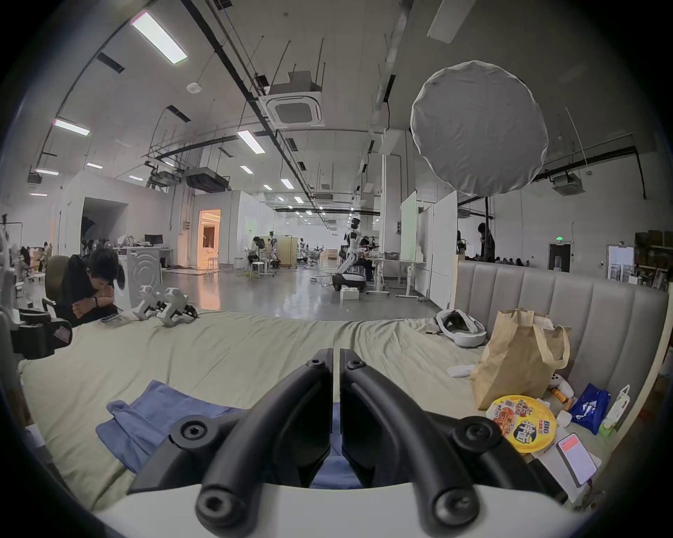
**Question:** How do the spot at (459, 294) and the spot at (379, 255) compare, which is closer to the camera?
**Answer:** The spot at (459, 294)

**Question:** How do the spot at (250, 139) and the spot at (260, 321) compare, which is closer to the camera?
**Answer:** The spot at (260, 321)

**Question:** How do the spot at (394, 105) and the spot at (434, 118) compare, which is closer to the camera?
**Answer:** The spot at (434, 118)

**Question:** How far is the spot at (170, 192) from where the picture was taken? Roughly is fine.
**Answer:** 5.2 m

